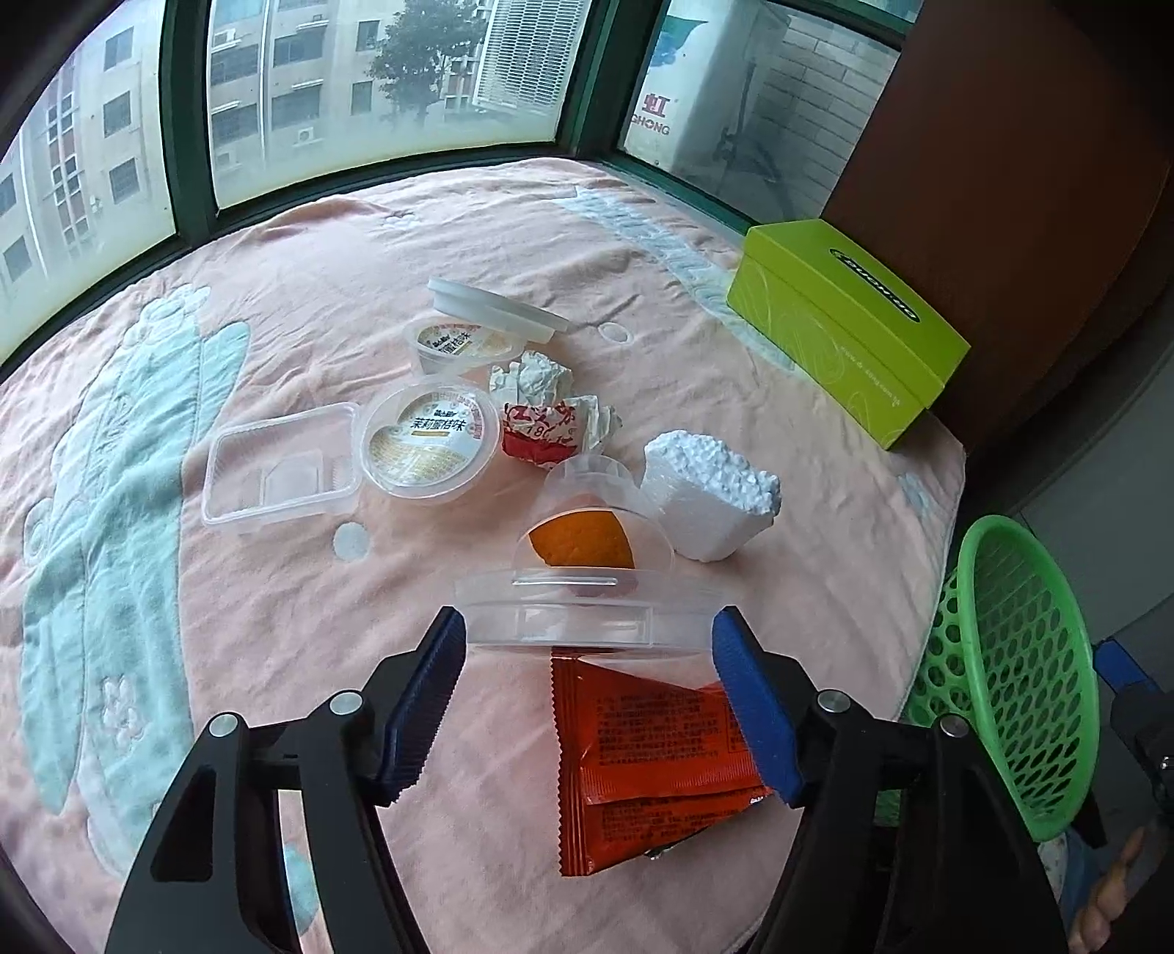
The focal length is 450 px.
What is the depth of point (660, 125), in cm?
71.5
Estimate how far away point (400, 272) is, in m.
0.317
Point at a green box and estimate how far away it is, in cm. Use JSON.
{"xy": [841, 316], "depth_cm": 29.6}
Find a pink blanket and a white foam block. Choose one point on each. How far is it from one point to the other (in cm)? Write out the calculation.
Pink blanket: at (283, 624), depth ≈ 16.4 cm
White foam block: at (706, 492), depth ≈ 17.6 cm
Gap in the image plane ≈ 19.3 cm
Depth gap = 17.6 - 16.4 = 1.2 cm
Distance = sqrt(gap in the image plane^2 + depth gap^2) = sqrt(19.3^2 + 1.2^2) = 19.3 cm
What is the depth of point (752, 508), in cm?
17.5
